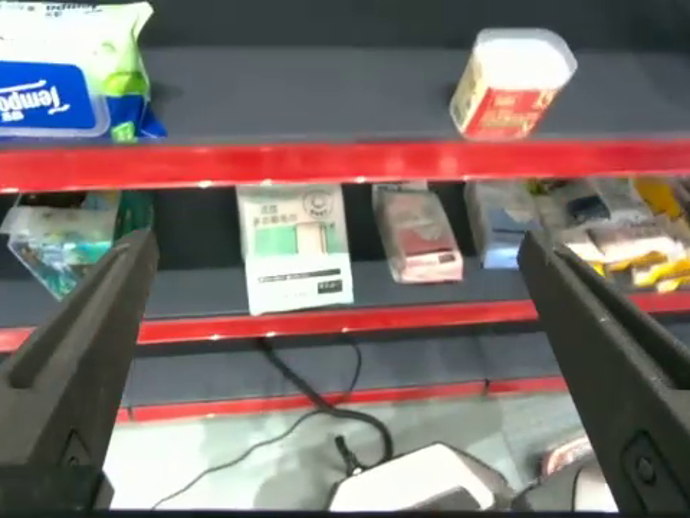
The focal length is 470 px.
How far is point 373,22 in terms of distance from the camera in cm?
55.8

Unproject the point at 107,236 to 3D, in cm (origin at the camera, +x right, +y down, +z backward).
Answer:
(-30.9, -2.9, -59.1)

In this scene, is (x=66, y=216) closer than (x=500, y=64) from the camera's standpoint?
No

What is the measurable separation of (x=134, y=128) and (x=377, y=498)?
80.4 centimetres

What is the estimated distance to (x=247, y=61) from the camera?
49.2cm

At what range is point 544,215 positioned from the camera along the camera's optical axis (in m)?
0.935

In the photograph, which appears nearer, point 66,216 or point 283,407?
point 66,216

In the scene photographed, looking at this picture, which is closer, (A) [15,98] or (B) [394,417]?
(A) [15,98]

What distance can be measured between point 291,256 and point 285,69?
1.080ft

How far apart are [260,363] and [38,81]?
0.822 metres

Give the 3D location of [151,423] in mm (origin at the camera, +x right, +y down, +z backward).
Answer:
(-450, 384, -1062)

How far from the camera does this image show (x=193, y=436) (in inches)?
42.05

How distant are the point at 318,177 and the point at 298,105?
0.075 m

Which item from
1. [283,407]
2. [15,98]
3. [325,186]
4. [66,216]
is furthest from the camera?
[283,407]

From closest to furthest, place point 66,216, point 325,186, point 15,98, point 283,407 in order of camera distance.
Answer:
1. point 15,98
2. point 66,216
3. point 325,186
4. point 283,407

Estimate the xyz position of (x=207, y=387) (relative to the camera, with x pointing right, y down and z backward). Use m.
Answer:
(-0.304, 0.285, -1.023)

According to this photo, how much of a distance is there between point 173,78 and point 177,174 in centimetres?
10.7

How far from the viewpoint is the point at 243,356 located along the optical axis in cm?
107.7

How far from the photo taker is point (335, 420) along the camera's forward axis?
1134mm

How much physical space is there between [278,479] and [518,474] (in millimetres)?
588

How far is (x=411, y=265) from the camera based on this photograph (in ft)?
2.713

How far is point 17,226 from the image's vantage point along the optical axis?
1.842ft

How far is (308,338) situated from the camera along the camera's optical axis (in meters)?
1.129
